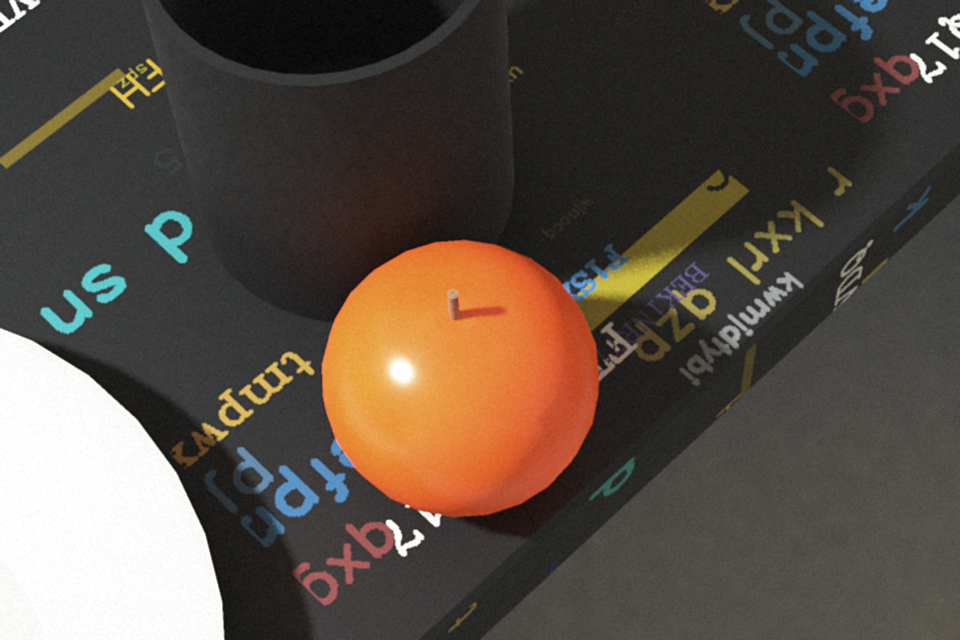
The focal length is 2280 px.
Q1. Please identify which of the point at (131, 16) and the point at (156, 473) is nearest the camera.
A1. the point at (156, 473)

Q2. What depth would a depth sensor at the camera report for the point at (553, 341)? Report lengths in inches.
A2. 20.6in

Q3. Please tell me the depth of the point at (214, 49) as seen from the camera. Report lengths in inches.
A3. 23.2in

